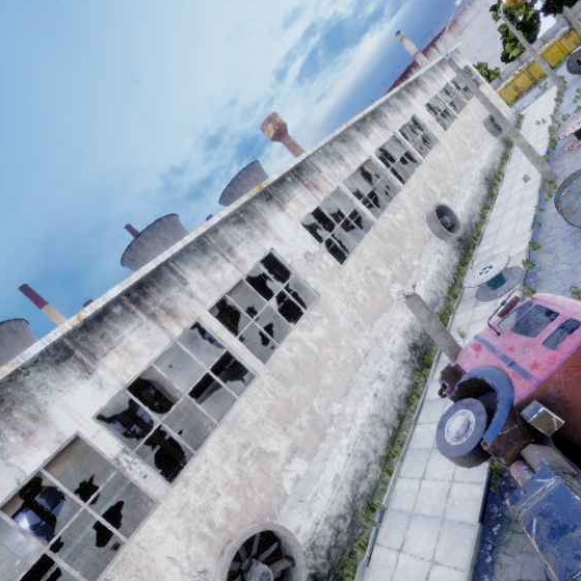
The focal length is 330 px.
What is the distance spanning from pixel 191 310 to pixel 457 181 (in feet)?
67.6

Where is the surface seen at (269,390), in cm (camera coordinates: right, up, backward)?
(-64, -310, -1031)

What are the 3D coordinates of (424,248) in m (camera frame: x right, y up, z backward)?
(7.05, 2.19, -17.52)

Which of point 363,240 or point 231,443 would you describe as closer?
point 231,443

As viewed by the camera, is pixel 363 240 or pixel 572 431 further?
pixel 363 240

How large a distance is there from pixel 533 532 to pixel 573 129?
23429mm

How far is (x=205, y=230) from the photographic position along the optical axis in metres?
11.0

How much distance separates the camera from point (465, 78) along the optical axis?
17583 millimetres

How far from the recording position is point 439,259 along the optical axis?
17797 millimetres

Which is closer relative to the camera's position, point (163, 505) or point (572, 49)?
point (163, 505)

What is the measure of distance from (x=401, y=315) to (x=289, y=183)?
7.57 meters

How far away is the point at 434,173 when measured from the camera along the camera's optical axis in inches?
846

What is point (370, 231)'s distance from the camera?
52.5 feet

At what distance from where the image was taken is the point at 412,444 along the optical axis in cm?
1110

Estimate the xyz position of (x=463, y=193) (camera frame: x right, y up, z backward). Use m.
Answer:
(11.48, 6.43, -22.27)

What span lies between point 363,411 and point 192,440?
18.4 meters

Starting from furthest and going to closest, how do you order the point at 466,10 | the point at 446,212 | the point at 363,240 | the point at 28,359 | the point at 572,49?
the point at 466,10
the point at 572,49
the point at 446,212
the point at 363,240
the point at 28,359

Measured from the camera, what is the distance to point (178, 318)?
9.83 meters

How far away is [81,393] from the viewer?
26.2ft

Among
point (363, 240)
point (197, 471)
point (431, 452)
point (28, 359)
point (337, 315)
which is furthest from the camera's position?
point (363, 240)

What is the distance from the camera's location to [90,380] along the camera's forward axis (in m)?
8.17

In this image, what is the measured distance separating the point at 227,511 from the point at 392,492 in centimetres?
510

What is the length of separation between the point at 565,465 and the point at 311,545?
7045mm
